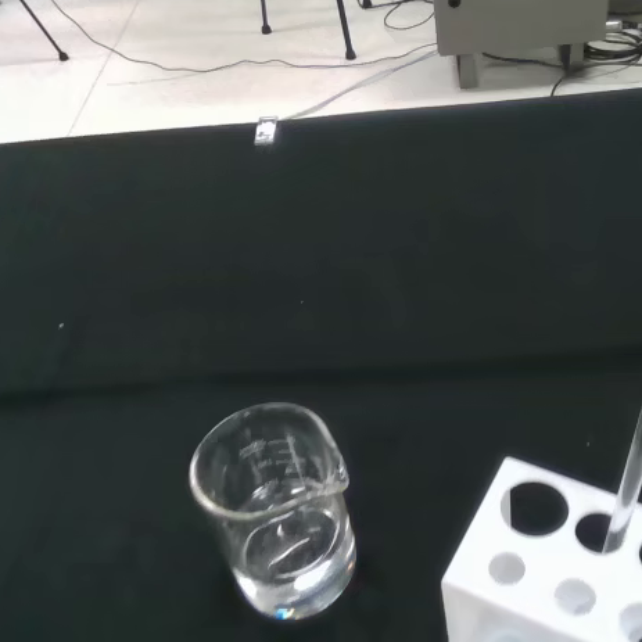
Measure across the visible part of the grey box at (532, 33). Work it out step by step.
Real size ≈ 44.5 cm
Opposite edges: (436, 33), (605, 33)
Apparent size = 605 - 436 = 169 px
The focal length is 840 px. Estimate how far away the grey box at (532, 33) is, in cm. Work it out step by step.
Distance from the camera = focal length × real size / apparent size = 840 × 44.5 / 169 = 221.2 cm
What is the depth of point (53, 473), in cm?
53.0
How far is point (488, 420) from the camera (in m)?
0.53
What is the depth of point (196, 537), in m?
0.49
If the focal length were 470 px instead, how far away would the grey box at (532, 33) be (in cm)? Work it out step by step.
Distance from the camera = focal length × real size / apparent size = 470 × 44.5 / 169 = 123.8 cm
